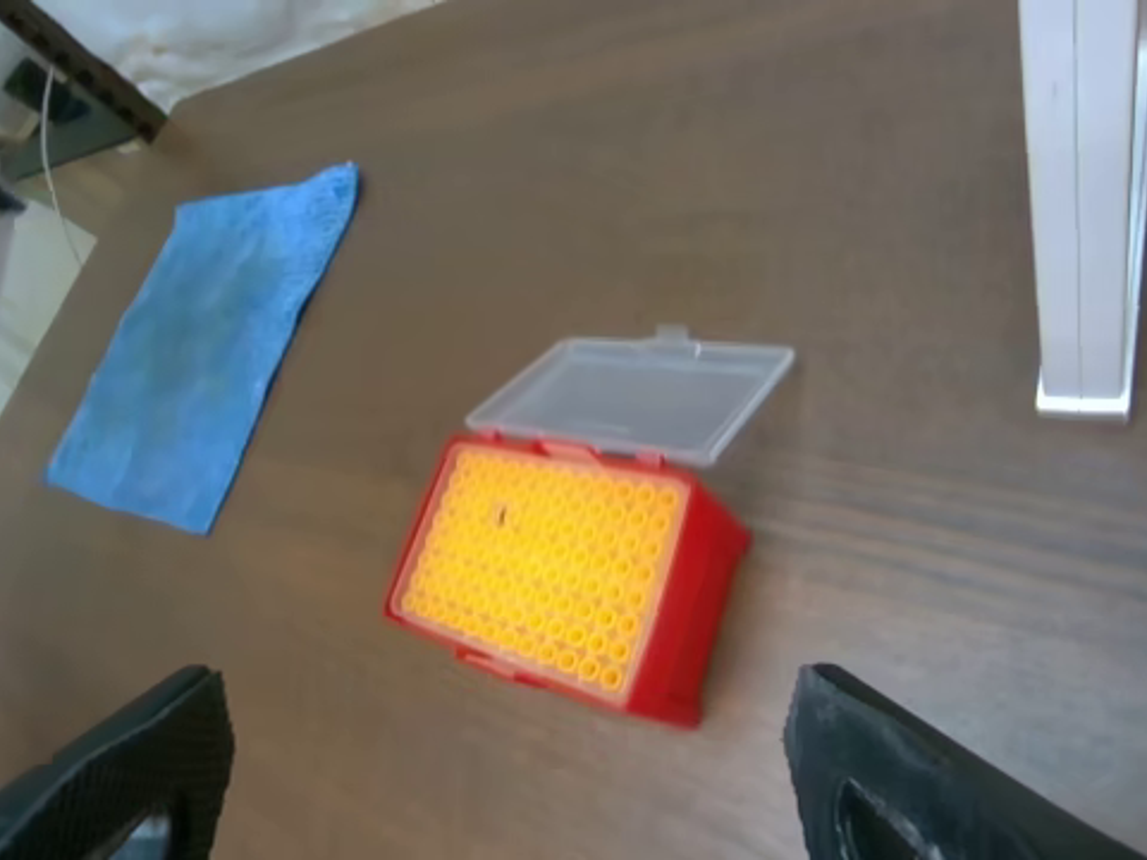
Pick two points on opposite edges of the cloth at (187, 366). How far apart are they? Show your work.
True span ≈ 29.8 cm
Opposite edges: (123, 511), (266, 190)
Span in the image = √((266 - 123)² + (511 - 190)²) = 351 px
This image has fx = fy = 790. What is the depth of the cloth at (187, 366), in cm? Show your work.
Depth = focal length × true span / span in the image = 790 × 29.8 / 351 = 67.1 cm
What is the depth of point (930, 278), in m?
0.312
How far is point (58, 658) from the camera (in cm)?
58.3
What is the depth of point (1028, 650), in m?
0.245
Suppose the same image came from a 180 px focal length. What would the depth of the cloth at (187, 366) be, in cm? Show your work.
Depth = focal length × true span / span in the image = 180 × 29.8 / 351 = 15.3 cm
